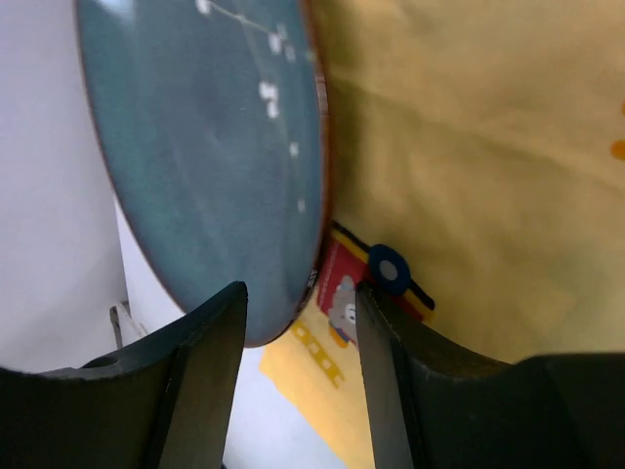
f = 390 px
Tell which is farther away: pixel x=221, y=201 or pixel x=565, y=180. pixel x=221, y=201
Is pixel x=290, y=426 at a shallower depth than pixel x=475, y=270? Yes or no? no
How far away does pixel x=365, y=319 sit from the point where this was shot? about 12 centimeters
